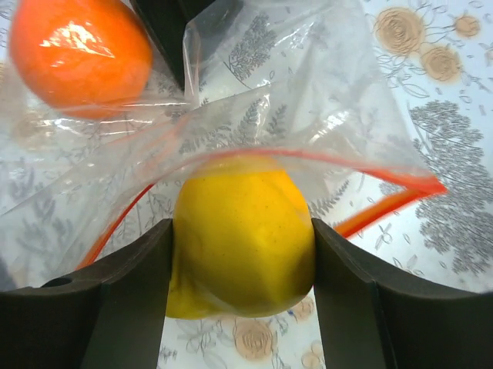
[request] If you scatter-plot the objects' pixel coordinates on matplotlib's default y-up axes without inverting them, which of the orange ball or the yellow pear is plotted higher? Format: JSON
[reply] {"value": "the yellow pear"}
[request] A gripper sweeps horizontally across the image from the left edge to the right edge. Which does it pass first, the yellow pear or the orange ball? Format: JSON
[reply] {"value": "the orange ball"}
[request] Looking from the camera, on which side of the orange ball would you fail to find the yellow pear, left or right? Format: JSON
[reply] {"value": "left"}
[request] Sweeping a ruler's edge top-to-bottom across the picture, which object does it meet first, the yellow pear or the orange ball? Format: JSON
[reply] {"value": "the orange ball"}
